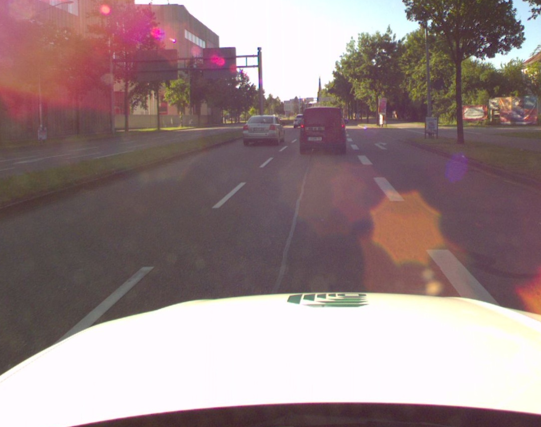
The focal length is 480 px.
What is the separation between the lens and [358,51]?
4733 cm

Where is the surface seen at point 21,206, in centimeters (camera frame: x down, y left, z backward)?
(-18, 394, -838)

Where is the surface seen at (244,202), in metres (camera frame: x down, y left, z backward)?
(-0.21, 0.40, -8.69)

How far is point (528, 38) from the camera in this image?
17.0 meters

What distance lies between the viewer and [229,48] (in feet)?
150

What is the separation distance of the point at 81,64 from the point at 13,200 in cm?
3556

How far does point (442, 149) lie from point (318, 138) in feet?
14.9

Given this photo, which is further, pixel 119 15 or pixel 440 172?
pixel 119 15

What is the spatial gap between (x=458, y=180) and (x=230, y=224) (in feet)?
19.2

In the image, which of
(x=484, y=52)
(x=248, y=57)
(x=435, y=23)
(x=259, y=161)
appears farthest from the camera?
(x=248, y=57)

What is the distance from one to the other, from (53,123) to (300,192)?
156ft

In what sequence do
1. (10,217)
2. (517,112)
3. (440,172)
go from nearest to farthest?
(10,217), (440,172), (517,112)

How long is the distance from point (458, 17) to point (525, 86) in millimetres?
35675

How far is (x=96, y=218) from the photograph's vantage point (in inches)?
305

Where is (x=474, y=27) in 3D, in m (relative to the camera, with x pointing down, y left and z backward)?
(-6.94, -7.93, -16.97)

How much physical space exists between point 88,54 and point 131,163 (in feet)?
98.4

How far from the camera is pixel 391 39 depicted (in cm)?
4469

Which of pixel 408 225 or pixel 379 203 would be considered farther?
pixel 379 203

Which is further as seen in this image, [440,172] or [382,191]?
[440,172]

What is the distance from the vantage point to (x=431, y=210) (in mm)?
7528

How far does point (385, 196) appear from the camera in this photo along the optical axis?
8820 mm

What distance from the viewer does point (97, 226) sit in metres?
7.32

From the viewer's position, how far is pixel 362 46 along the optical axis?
46.0 meters
